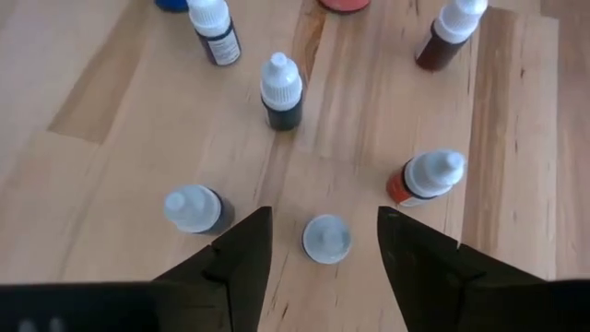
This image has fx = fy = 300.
Q: In a NumPy image array indexed as img[row, col] with row 0 at the top, is the row index of the small bottle at [454, 27] smaller than that of the round whitish cap at [281, 84]?
A: yes
Q: If a person has spotted the small bottle at [454, 27], is looking leftward in the picture the right advice for finding the round whitish cap at [281, 84]?
A: yes
Q: Which way in the image should the round whitish cap at [281, 84] be dragged so it ends up nearer the small bottle at [454, 27], left or right?
A: right
